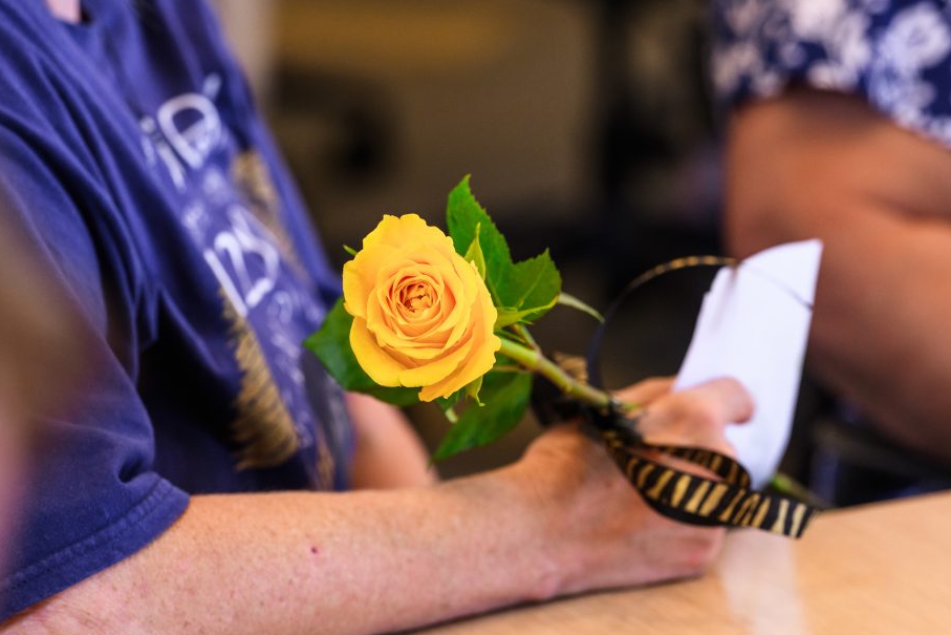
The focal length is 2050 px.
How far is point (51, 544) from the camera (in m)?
0.920
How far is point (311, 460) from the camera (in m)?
1.178
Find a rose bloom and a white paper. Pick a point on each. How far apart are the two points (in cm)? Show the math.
Rose bloom: at (419, 309), depth ≈ 88.7 cm
White paper: at (758, 344), depth ≈ 107.9 cm
Difference across the image ≈ 17.1 cm
Depth difference = 107.9 - 88.7 = 19.2 cm
Total distance = √(difference across the image² + depth difference²) = √(17.1² + 19.2²) = 25.7 cm
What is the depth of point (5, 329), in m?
0.900
